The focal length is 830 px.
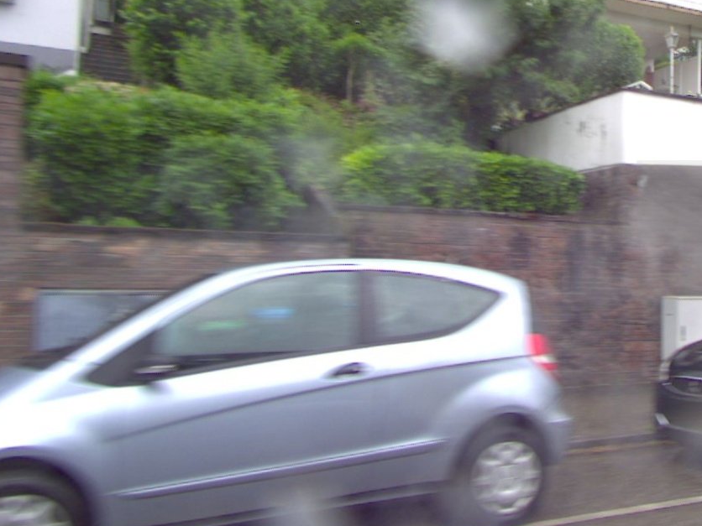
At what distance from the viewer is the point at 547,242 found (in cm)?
995

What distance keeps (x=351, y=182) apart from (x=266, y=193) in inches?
45.1

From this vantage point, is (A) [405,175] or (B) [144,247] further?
(A) [405,175]

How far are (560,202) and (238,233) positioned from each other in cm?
429

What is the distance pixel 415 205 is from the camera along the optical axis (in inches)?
370

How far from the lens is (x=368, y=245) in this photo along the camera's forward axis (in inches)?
366

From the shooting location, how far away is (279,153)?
1023 cm

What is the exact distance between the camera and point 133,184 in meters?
9.39

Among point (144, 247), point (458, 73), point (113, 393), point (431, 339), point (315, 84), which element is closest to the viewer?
point (113, 393)

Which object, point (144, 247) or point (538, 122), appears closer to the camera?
point (144, 247)

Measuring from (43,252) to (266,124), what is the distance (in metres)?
2.96

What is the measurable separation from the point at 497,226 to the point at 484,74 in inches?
114

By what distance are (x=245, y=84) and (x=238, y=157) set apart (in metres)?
2.83

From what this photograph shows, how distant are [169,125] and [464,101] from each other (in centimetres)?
479

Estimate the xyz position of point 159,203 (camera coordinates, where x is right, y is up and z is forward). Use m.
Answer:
(-1.97, 0.61, 9.27)

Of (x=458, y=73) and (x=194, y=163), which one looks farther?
(x=458, y=73)

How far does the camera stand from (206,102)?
32.0ft

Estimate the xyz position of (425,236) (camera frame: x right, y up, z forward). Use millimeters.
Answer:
(860, 293, 9489)

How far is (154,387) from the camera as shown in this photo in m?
4.31

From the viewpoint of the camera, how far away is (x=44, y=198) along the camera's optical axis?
10884 millimetres

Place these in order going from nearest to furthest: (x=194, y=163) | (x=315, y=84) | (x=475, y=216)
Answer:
1. (x=194, y=163)
2. (x=475, y=216)
3. (x=315, y=84)

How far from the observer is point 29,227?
8.16 meters

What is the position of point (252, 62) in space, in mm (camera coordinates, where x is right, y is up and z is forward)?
(-1288, 2627, 11736)
